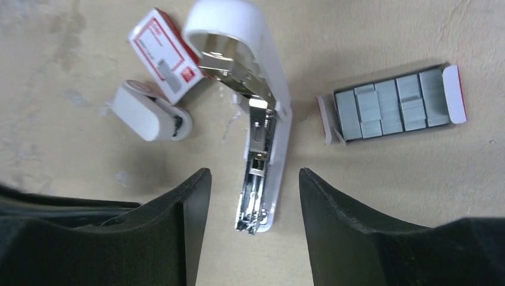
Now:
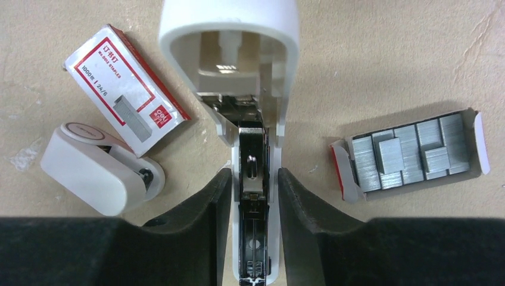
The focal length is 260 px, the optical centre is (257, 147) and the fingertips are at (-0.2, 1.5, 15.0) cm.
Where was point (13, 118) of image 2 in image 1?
[99, 80]
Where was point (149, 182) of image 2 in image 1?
[180, 125]
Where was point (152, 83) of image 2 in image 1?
[183, 50]
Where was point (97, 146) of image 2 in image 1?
[146, 96]
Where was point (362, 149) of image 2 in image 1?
[345, 102]
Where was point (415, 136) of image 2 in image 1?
[395, 90]
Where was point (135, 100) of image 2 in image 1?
[171, 63]
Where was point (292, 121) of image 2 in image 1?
[288, 78]
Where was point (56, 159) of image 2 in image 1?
[120, 102]
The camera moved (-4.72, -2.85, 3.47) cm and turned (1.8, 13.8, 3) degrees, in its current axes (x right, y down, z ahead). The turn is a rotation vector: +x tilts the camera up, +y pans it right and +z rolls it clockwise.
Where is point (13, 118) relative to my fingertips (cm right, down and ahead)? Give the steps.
Match in image 1: (99, 80)
Lens distortion: small
With the camera's turn undone = (99, 80) rotated by (-1.8, -13.8, -3) degrees = (-6, 87)
Disparity in y = 87 - 118 = -31 px
Pixels from centre = 87 - 147 = -60 px
Depth = (focal length * move down - pixels from centre * move ahead) / disparity = (260 * (-2.85) - (-60) * 3.47) / (-31) = (-741 - (-208.2)) / (-31) = -532.8 / (-31) = 17.2 cm
Right of the camera: about -16.4 cm
Down from the camera: about -1.9 cm
Offset = (right, down, depth) - fingertips = (-16.4, -1.9, 17.2) - (-0.2, 1.5, 15.0) = (-16.2, -3.4, 2.2) cm
Would the fingertips close on that exact spot? no
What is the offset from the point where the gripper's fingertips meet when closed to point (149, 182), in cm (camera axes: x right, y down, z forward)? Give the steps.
Match in image 1: (180, 125)
Lens distortion: small
With the camera's turn undone = (180, 125) rotated by (-1.8, -13.8, -3) degrees = (104, 138)
Disparity in x = 104 - 149 = -45 px
Pixels from centre = 104 - 257 = -153 px
Depth = (focal length * move right - pixels from centre * move ahead) / disparity = (260 * (-4.72) - (-153) * 3.47) / (-45) = (-1227.2 - (-530.91)) / (-45) = -696.29 / (-45) = 15.5 cm
Right of the camera = (x - centre x) * depth / focal length = (149 - 257) * 15.5 / 260 = -6.4 cm
Down from the camera = (y - centre y) * depth / focal length = (182 - 147) * 15.5 / 260 = 2.1 cm
Offset = (right, down, depth) - fingertips = (-6.4, 2.1, 15.5) - (-0.2, 1.5, 15.0) = (-6.2, 0.6, 0.5) cm
Would the fingertips close on that exact spot? no
